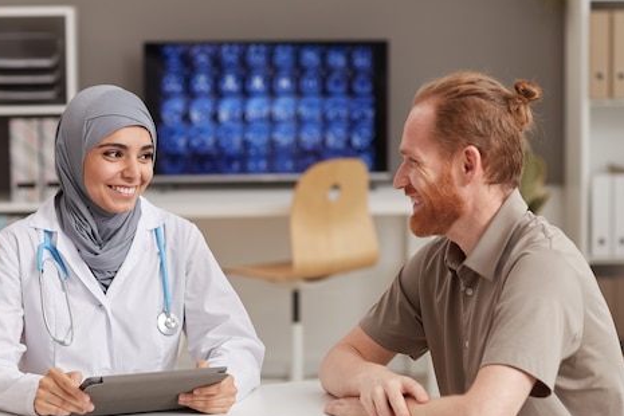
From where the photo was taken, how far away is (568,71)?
5747mm

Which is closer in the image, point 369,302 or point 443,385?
point 443,385

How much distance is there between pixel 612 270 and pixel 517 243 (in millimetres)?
3846

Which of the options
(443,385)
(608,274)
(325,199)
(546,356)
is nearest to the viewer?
(546,356)

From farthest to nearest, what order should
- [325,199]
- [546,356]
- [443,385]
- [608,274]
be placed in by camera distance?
[608,274] > [325,199] > [443,385] > [546,356]

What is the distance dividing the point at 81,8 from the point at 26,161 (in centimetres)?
79

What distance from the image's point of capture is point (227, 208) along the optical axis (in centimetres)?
506

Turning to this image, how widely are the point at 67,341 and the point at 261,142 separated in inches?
124

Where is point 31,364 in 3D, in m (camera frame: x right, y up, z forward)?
(-0.55, -0.31, 2.51)

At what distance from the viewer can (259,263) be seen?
559cm

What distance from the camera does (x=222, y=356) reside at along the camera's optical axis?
2.42 meters

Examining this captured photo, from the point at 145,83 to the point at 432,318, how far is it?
3356 millimetres

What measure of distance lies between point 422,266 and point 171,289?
1.78 feet

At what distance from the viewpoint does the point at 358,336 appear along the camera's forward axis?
93.9 inches

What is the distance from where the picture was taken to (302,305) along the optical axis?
5746 mm

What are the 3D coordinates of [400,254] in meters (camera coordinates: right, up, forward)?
(0.40, -0.21, 5.74)

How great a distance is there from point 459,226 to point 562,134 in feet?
12.5

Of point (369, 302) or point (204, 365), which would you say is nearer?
point (204, 365)

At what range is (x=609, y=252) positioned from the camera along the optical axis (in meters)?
5.51

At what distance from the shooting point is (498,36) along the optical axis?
5.76 meters

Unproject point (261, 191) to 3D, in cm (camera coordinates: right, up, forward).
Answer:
(-23, 7, 565)

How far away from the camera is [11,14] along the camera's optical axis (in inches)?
206

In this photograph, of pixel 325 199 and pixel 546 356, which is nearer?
pixel 546 356
